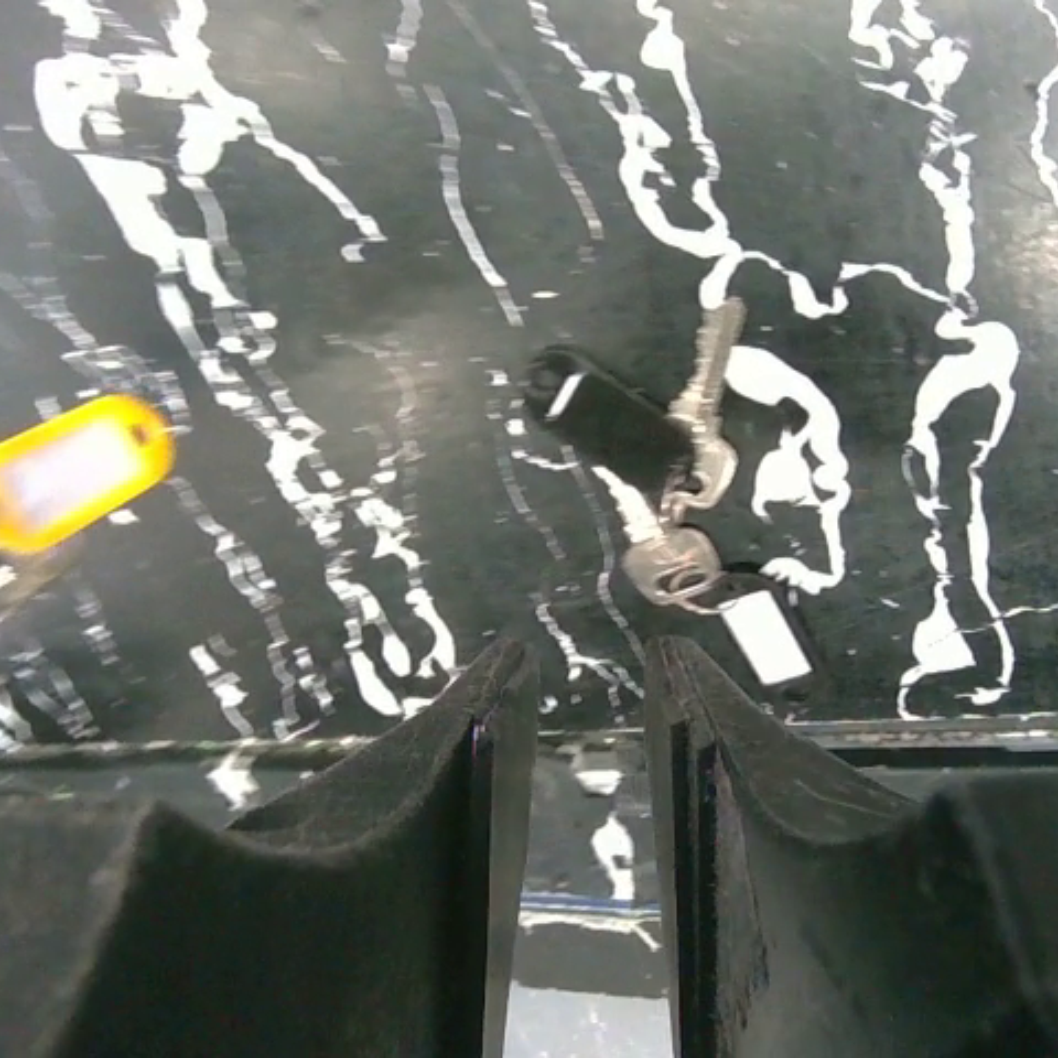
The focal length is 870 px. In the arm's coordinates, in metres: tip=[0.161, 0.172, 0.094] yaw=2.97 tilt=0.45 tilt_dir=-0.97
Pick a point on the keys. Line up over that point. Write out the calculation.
Keys: pixel (675, 497)
Going straight down, the gripper lands at: (674, 442)
Error right in the image ≈ 0.002 m
Error up in the image ≈ -0.015 m
Image right, in the arm's axes = (cos(yaw), sin(yaw)) = (cos(2.97), sin(2.97)) = (-0.985, 0.171)
Image up, in the arm's axes = (-sin(yaw), cos(yaw)) = (-0.171, -0.985)
Move = error right × image right + error up × image up = 0.002 × (-0.985, 0.171) + (-0.015) × (-0.171, -0.985) = (0.001, 0.015) m
Target = tip + move = (0.161, 0.172) + (0.001, 0.015) = (0.162, 0.187) m
Distance to move = √(0.001² + 0.015²) = 0.015 m
Lined up before the move (within 0.02 m)? 0.015 < 0.02, so yes
